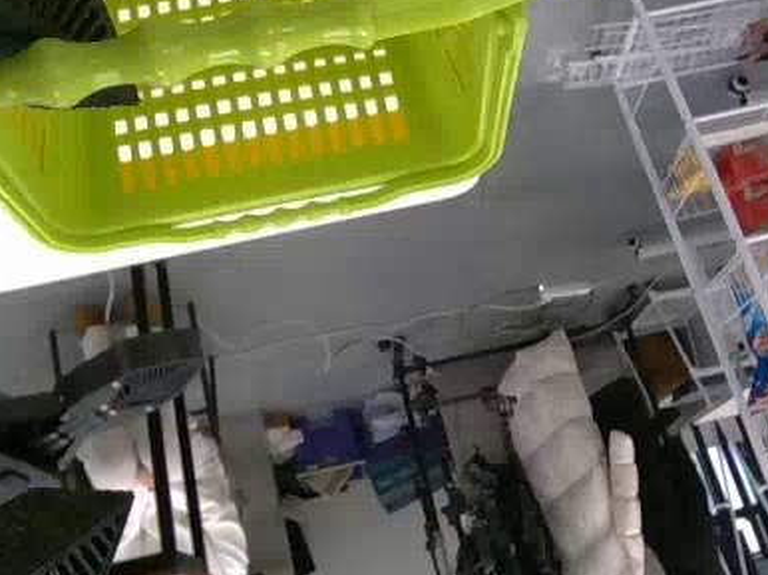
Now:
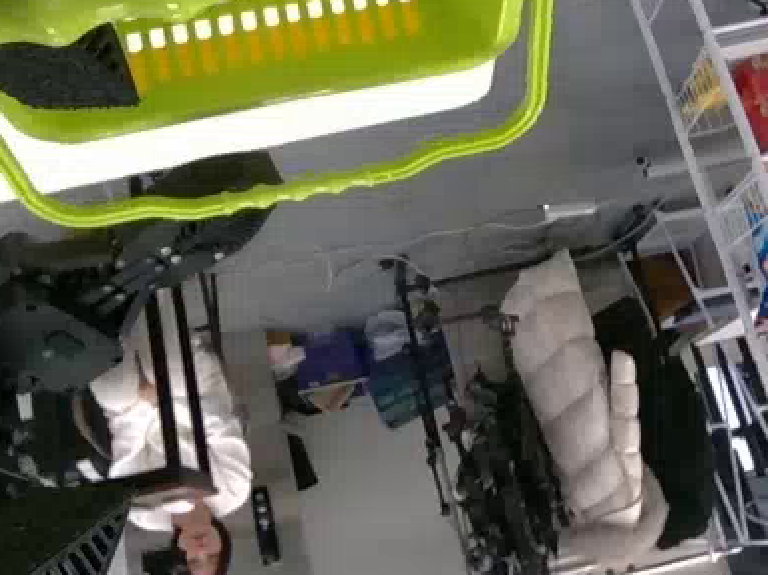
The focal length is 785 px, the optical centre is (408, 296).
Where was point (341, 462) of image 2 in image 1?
[339, 547]
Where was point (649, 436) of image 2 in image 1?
[650, 518]
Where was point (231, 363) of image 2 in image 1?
[229, 446]
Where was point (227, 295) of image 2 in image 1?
[226, 379]
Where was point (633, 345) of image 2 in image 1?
[632, 425]
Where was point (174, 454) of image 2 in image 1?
[169, 541]
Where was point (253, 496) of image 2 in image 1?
out of view
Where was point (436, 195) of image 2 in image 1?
[432, 278]
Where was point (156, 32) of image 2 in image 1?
[164, 140]
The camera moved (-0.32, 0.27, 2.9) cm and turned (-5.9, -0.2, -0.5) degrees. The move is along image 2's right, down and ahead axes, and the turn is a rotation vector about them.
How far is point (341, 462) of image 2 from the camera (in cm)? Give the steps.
Match in image 1: (339, 547)
Lens distortion: small
Without the rotation = (339, 547) rotated by (5.9, 0.2, 0.5) degrees = (342, 460)
Disparity in y = 460 - 462 = -2 px, too small to triangulate
Depth ≈ 460.2 cm
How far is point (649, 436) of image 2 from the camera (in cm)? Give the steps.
Match in image 1: (650, 518)
Lens distortion: small
Without the rotation = (650, 518) rotated by (5.9, 0.2, 0.5) degrees = (646, 435)
Disparity in x = 646 - 649 = -3 px, too small to triangulate
Depth ≈ 334.3 cm
